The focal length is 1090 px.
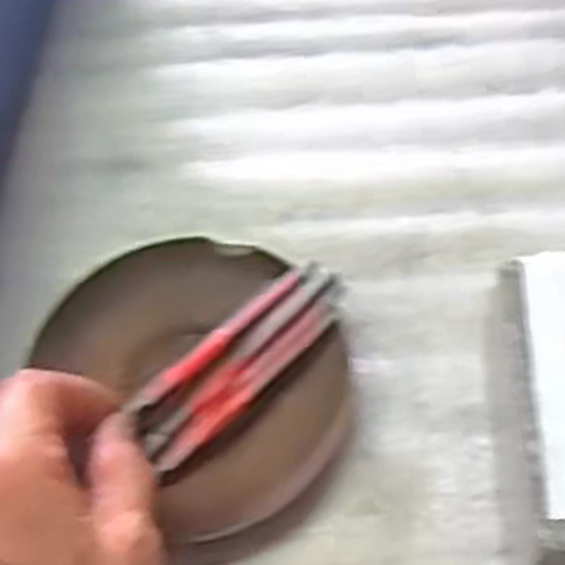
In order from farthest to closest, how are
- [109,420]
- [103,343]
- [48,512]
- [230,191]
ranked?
1. [230,191]
2. [103,343]
3. [109,420]
4. [48,512]

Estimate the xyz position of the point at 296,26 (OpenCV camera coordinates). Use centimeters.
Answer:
(0.6, -11.5, 49.6)

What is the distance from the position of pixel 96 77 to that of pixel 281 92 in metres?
0.081

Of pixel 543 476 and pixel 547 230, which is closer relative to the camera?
pixel 543 476

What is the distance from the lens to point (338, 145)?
461 millimetres

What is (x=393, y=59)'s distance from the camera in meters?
0.483

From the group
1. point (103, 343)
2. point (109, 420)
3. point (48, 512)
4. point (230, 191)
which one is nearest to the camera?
point (48, 512)

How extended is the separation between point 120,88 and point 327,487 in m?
0.203

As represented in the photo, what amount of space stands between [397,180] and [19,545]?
8.72 inches

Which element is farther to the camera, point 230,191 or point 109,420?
point 230,191

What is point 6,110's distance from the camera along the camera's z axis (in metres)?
0.460

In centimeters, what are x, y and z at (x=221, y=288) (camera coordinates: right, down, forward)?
(-2.3, 0.2, 41.4)

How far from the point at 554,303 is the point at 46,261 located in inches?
7.92

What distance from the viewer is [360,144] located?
0.461 meters

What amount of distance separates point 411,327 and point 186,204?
0.349 ft

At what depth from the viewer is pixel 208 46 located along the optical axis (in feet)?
1.618

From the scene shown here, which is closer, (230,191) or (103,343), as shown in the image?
(103,343)

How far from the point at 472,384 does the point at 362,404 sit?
41 mm

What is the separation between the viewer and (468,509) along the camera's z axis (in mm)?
374

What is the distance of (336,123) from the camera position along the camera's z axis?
1.535 feet

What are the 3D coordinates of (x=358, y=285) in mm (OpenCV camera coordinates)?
(30, 1, 424)

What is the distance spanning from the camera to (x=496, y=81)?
0.470 m

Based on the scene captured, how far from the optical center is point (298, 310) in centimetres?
39.9
